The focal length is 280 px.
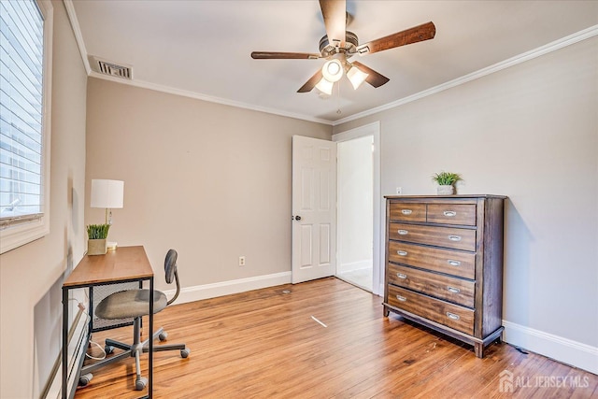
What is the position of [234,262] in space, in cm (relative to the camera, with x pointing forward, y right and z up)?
(358, -82, -80)

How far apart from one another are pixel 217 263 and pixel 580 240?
3424 millimetres

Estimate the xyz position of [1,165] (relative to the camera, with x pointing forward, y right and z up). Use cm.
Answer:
(101, -108, 12)

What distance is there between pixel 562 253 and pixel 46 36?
3637 mm

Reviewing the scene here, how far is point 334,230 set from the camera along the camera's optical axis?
14.4 feet

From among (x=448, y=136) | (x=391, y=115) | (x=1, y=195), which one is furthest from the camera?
(x=391, y=115)

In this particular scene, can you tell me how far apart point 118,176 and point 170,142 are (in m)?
0.64

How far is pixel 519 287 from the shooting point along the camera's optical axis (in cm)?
237

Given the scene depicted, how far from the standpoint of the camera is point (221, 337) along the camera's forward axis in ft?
8.04

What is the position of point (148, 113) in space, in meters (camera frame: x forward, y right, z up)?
(3.04, -1.64, 0.93)

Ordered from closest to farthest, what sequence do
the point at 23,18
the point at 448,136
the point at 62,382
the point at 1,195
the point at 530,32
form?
the point at 1,195
the point at 23,18
the point at 62,382
the point at 530,32
the point at 448,136

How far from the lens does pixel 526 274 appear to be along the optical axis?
234 centimetres

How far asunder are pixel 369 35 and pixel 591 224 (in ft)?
6.97

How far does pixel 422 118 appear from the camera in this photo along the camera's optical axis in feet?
10.4

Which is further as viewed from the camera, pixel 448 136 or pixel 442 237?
pixel 448 136

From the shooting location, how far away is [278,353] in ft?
7.25

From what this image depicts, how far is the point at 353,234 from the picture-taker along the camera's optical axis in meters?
4.82

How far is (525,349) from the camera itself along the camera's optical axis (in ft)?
7.55

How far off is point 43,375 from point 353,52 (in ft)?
8.53

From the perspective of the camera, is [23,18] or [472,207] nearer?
[23,18]

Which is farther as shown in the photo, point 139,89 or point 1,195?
point 139,89

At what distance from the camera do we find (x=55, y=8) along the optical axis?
160 cm

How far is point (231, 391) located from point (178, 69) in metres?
2.71
